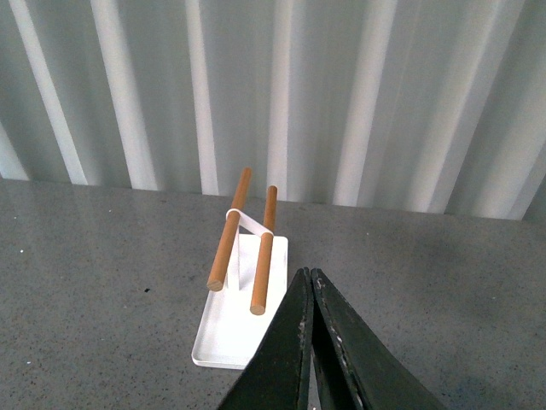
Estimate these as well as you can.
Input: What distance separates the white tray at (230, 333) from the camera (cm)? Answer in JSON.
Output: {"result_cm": 41.5}
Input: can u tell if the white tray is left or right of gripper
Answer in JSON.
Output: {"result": "left"}
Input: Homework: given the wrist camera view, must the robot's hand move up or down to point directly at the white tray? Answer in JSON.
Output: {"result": "down"}
